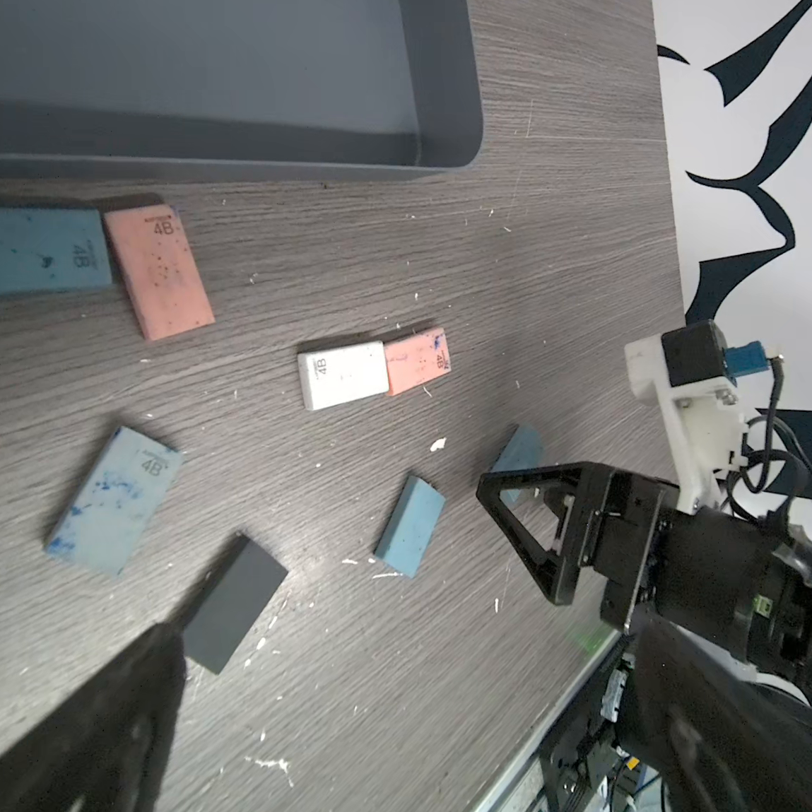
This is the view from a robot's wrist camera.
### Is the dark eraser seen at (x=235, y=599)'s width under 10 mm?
No.

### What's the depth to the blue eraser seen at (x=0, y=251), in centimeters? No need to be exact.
Approx. 15 cm.

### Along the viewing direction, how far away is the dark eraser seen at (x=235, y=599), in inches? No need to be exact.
Approx. 8 in.

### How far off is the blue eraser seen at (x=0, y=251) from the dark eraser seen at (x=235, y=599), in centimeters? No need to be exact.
Approx. 14 cm.

